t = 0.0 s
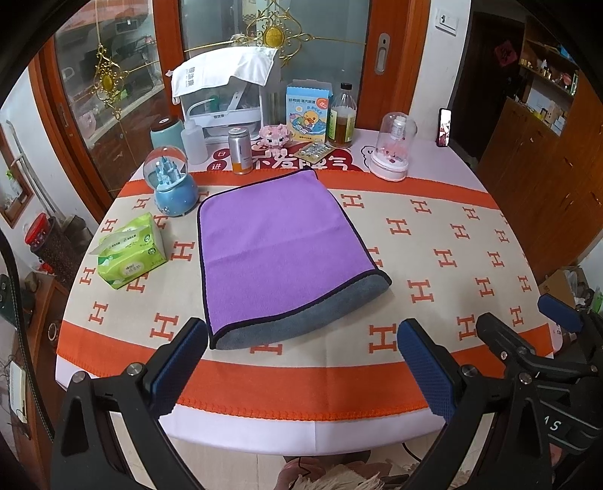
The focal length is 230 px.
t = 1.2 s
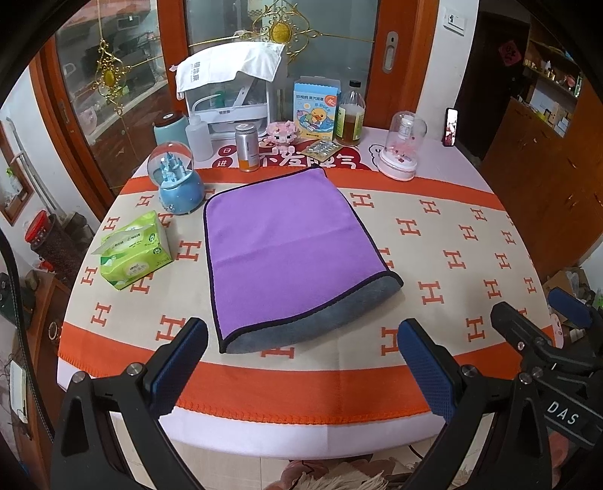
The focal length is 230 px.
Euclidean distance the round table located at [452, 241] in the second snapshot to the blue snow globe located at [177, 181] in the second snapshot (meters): 0.59
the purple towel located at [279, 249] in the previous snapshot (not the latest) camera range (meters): 0.41
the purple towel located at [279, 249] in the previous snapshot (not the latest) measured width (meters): 0.29
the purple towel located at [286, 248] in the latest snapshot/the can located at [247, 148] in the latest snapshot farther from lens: can
